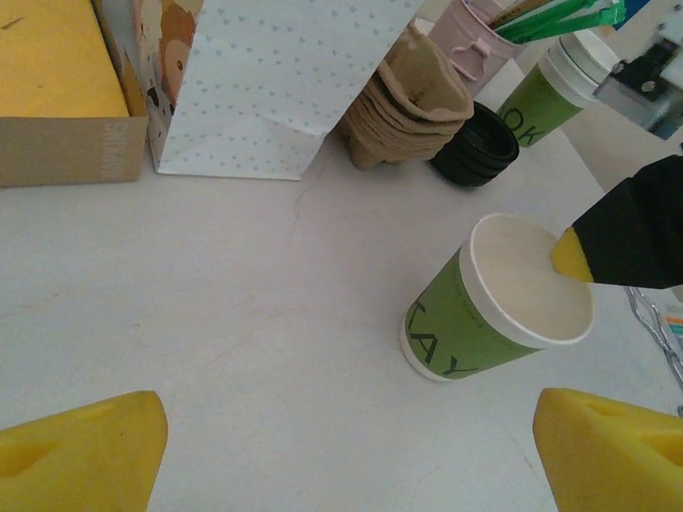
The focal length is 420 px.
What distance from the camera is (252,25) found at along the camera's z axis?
21.6cm

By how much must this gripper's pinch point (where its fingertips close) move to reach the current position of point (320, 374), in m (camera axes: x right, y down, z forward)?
(-0.015, 0.042, 0.177)

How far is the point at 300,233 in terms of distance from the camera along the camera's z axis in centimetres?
32.2

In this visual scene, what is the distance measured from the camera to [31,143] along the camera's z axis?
0.215 metres

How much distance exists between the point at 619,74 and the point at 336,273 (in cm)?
21.4

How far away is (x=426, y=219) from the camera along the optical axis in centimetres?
40.3

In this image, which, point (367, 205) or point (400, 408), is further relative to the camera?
point (367, 205)

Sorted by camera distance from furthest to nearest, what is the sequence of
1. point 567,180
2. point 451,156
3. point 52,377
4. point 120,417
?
point 567,180 → point 451,156 → point 52,377 → point 120,417

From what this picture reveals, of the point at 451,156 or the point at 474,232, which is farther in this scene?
the point at 451,156

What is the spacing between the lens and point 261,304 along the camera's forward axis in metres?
0.277

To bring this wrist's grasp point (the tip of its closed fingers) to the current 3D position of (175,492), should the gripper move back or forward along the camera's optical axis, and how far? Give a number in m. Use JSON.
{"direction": "forward", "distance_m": 0.110}

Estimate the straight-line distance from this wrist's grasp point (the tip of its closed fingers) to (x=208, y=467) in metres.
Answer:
0.160

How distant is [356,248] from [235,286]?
0.109m

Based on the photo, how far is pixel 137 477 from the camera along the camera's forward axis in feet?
0.273

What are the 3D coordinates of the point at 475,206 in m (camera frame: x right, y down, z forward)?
(0.144, -0.053, 0.454)

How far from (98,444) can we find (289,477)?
0.185 meters

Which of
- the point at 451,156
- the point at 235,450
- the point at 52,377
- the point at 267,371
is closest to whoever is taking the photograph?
the point at 52,377

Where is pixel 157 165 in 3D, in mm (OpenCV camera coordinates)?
(-125, -60, 282)

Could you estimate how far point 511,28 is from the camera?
0.413 m

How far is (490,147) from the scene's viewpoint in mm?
462

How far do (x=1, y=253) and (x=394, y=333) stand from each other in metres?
0.247

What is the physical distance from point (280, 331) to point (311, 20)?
183 mm

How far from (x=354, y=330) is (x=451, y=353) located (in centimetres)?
7.0

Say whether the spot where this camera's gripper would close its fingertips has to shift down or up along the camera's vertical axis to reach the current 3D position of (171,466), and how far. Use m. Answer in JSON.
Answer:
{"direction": "down", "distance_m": 0.071}

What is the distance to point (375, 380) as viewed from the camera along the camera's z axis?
0.288 meters

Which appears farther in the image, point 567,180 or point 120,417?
point 567,180

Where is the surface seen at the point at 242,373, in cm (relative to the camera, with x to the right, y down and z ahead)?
(-5.9, 7.0, 24.8)
